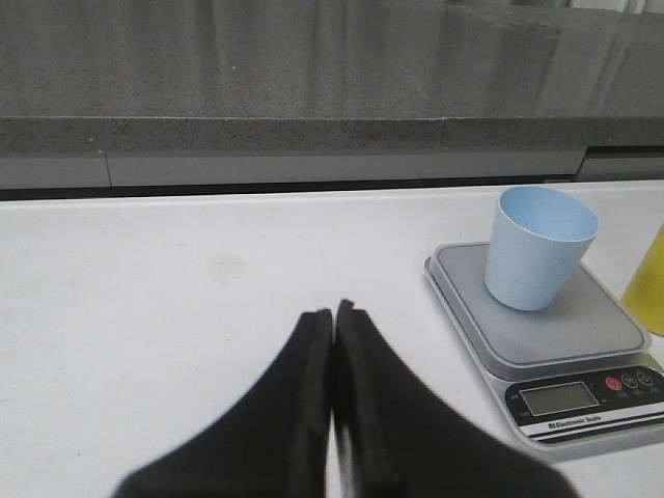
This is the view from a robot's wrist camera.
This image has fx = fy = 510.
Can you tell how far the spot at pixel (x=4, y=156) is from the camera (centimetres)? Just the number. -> 53.3
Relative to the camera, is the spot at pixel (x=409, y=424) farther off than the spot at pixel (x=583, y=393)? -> No
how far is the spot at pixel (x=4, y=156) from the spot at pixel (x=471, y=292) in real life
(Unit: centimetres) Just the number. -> 48.6
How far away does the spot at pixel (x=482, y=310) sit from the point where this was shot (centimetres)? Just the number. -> 41.5
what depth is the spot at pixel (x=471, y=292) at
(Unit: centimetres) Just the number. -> 43.2
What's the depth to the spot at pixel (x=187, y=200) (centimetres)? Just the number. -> 57.8
